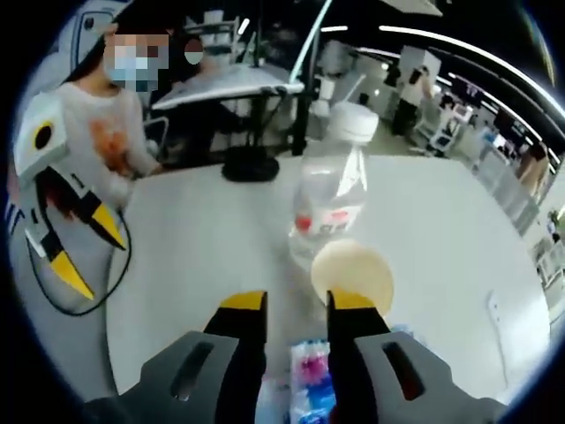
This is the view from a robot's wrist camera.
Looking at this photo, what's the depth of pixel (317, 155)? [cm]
13.3 centimetres
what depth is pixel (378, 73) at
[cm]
285.2 centimetres
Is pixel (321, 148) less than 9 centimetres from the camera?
no
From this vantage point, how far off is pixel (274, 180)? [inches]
12.5 inches
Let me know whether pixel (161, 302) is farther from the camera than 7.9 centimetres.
yes
